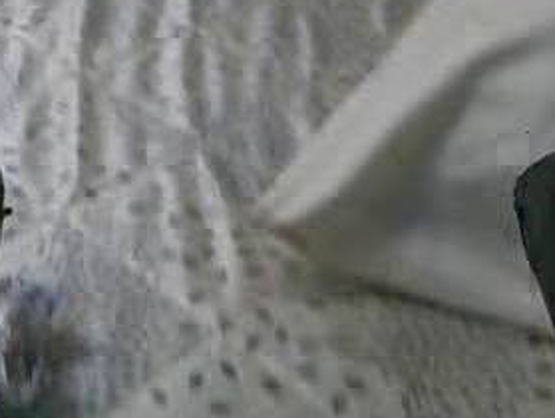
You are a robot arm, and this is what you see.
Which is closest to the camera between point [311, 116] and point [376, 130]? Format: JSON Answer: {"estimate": "point [376, 130]"}
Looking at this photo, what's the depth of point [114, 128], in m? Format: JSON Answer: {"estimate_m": 0.436}
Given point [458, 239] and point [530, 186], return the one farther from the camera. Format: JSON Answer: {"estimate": "point [458, 239]"}
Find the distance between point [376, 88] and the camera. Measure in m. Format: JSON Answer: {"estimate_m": 0.334}
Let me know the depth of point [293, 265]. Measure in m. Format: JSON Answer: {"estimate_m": 0.363}
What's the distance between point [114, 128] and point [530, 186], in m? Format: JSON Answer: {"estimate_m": 0.352}
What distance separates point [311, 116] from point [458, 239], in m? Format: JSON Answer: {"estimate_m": 0.157}
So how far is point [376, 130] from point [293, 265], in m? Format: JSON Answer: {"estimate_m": 0.078}
